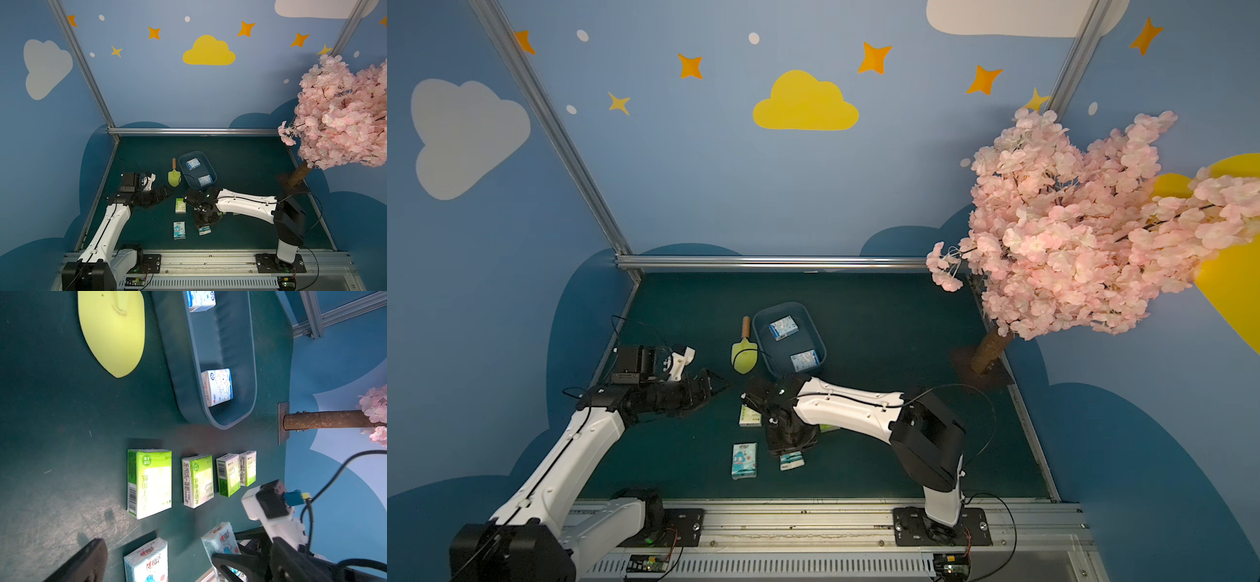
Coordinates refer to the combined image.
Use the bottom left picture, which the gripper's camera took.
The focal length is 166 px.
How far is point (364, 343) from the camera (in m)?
0.614
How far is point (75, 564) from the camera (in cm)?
7.2
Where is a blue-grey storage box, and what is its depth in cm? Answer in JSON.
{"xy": [250, 348], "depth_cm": 28.1}
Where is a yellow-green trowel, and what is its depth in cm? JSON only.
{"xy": [114, 328], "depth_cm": 17.8}
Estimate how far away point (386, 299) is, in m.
0.564
